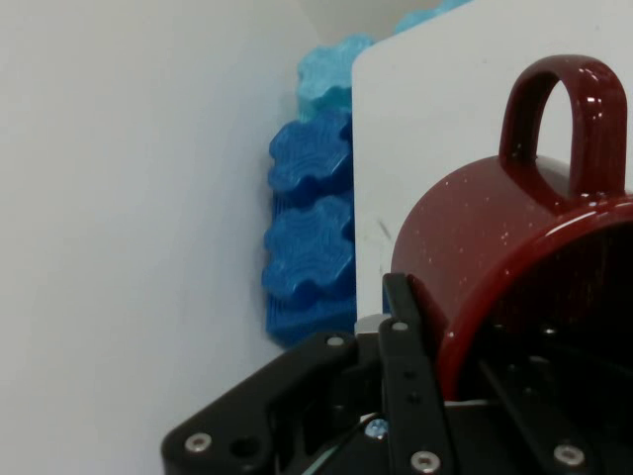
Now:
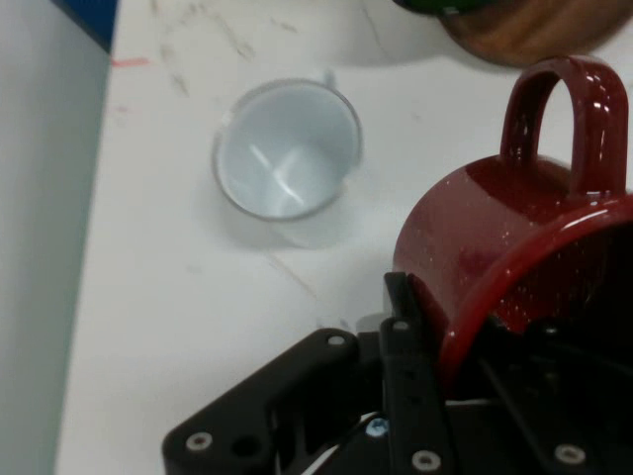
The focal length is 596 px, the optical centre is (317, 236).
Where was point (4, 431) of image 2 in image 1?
out of view
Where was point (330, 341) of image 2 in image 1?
on the gripper
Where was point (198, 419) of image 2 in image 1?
on the gripper
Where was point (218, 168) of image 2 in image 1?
out of view
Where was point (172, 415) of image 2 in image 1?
out of view
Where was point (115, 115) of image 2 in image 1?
out of view
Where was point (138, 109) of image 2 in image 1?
out of view
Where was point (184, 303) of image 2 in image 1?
out of view
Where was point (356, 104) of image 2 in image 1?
out of view
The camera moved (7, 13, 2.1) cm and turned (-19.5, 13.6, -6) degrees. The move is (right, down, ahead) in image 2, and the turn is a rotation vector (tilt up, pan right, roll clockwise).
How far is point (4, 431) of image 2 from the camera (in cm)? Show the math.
In image 1: out of view, so can't triangulate
Depth ~ 46.6 cm
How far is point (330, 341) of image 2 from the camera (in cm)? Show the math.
In image 1: it moves with the camera, so can't triangulate
Depth ~ 14.3 cm
